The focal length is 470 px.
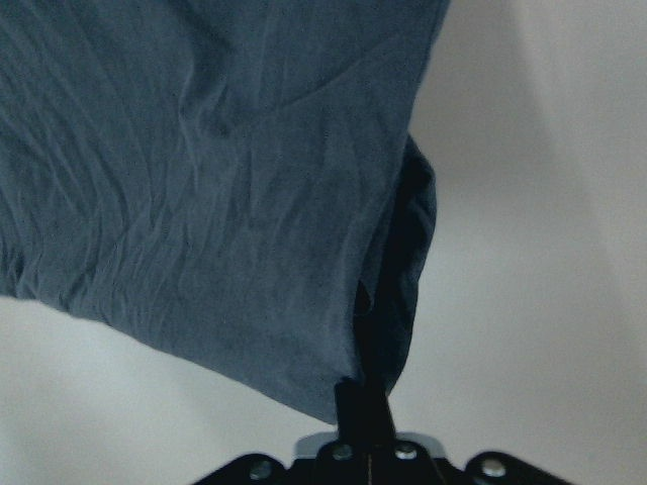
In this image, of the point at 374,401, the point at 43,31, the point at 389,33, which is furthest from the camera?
the point at 43,31

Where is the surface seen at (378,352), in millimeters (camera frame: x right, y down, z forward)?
(19, 40, 168)

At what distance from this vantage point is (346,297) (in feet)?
0.57

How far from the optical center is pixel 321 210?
0.653ft

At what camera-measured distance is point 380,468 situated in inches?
4.08

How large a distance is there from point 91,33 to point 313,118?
139 mm

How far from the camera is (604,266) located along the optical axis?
0.21m

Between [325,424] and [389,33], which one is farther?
[325,424]

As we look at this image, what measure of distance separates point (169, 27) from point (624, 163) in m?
0.21

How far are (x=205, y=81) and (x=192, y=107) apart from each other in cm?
1.5

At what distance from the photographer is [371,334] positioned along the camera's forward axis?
0.559ft

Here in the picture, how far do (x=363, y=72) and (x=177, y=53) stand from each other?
3.79 inches

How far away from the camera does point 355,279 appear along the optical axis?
0.572ft

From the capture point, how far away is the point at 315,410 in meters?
0.17

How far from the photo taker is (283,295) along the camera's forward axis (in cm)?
20.2

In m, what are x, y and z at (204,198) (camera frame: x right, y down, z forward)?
(-0.061, -0.021, 0.237)

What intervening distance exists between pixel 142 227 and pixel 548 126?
0.708ft

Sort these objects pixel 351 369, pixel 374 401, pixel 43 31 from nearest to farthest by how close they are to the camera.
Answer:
pixel 374 401, pixel 351 369, pixel 43 31

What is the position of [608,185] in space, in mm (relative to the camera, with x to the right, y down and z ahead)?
(122, -24, 200)

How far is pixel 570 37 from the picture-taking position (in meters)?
0.20

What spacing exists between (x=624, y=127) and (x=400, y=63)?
0.319 feet

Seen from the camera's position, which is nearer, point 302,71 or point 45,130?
point 302,71
